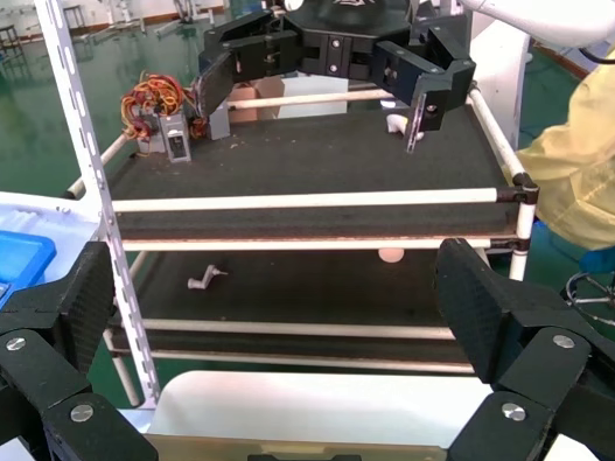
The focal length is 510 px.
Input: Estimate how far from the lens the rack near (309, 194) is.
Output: 1221 mm
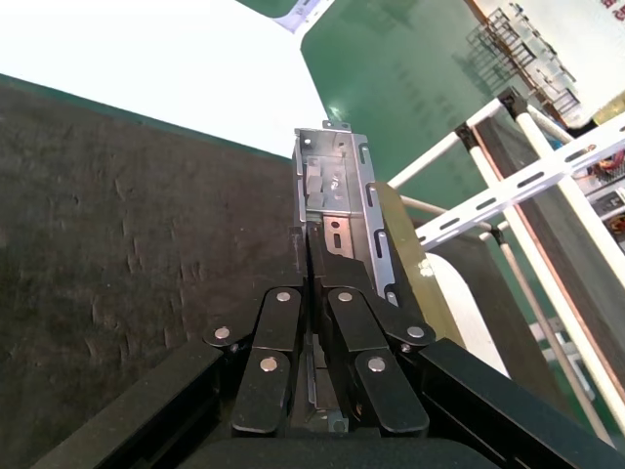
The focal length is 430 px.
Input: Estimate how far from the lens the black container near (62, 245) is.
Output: 192 mm
